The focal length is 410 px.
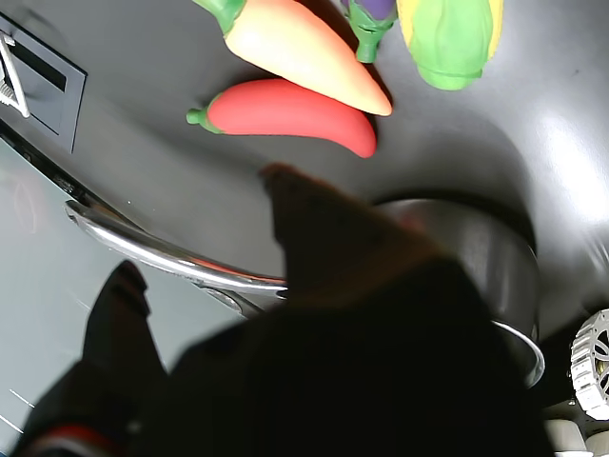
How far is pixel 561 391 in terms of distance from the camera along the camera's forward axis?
0.307m

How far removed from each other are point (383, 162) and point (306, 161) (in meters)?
0.062

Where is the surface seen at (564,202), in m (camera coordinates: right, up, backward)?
(0.202, 0.022, -0.249)

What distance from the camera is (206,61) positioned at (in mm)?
278

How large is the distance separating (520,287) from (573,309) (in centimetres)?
16.1

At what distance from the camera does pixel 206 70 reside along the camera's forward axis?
28.5 cm

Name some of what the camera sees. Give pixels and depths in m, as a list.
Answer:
- carrot (310,52): 0.212 m

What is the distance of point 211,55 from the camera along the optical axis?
272mm

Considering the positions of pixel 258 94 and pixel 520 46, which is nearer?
pixel 520 46

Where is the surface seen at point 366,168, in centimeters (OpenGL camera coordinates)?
(5.4, 4.7, -30.6)

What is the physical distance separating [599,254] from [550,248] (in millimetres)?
51

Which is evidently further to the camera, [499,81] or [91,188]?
[91,188]

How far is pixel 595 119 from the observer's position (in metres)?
0.189

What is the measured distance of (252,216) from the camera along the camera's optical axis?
0.411m

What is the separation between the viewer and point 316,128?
256 mm

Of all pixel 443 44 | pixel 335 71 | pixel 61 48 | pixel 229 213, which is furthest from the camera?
pixel 229 213

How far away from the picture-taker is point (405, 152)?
0.916 ft

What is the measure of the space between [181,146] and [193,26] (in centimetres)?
13.5
